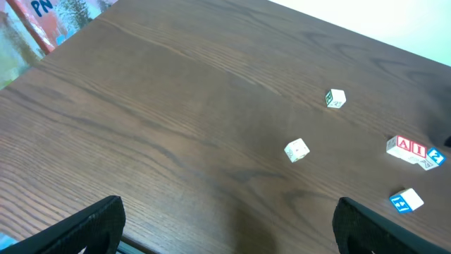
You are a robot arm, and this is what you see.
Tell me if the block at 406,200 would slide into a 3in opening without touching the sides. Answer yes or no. Yes.
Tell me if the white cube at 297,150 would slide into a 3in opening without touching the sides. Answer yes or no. Yes.
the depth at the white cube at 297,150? 0.425m.
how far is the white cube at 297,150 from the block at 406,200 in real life 0.204m.
